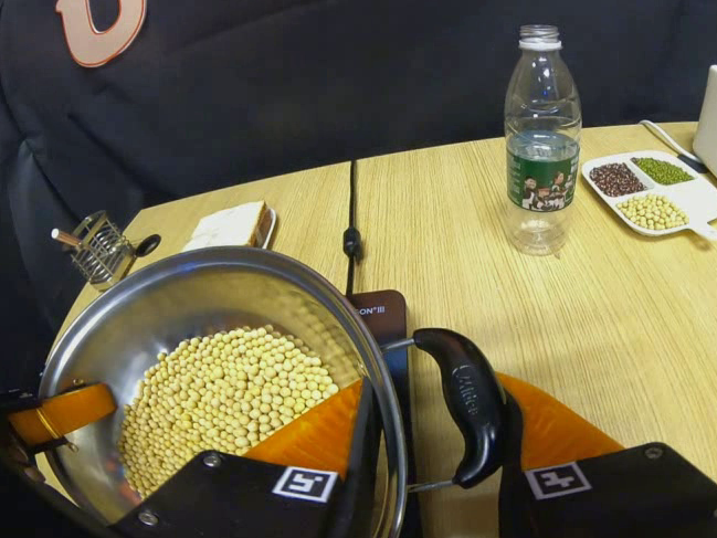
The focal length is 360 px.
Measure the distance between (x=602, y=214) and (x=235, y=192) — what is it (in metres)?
0.551

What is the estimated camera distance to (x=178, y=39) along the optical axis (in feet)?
1.312

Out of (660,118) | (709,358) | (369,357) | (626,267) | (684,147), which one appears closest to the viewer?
(369,357)

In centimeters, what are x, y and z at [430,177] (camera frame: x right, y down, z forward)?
(9.5, -14.0, 45.6)

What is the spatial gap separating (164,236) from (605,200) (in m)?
0.635

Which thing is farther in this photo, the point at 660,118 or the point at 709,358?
the point at 660,118

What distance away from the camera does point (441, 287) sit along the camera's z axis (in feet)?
1.039

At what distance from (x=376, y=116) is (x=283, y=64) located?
184 millimetres

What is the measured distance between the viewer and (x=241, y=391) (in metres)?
0.207

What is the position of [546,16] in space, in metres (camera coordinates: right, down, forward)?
(0.272, -0.442, 0.353)

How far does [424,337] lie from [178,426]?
18.3 centimetres

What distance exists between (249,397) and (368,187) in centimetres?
36.4

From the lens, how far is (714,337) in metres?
0.169

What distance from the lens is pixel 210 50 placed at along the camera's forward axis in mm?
424

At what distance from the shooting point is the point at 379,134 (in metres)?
0.553

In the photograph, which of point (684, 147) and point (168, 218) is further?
point (168, 218)

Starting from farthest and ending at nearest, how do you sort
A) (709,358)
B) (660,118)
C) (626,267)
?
1. (660,118)
2. (626,267)
3. (709,358)

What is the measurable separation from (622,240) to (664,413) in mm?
200

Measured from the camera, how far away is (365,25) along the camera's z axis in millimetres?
403

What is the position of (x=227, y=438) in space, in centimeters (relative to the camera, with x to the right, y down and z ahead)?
(-8.5, 11.8, 18.4)

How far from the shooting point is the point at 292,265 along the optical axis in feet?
0.616

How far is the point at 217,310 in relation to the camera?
24.0 cm

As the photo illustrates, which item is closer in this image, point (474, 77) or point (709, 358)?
point (709, 358)
